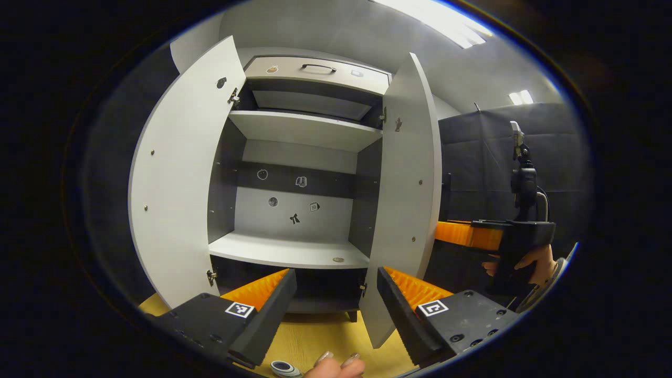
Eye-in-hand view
the surface at x=213, y=125 depth value: 12.3 in
distance camera to the surface at x=283, y=169: 26.7 in
the surface at x=357, y=107-the surface at x=410, y=231 closer to camera: The surface at x=410, y=231
the surface at x=392, y=153 depth (from camera): 15.9 in
lens-to-surface at x=409, y=83 distance: 11.8 in
distance from camera to the surface at x=260, y=196: 25.9 in
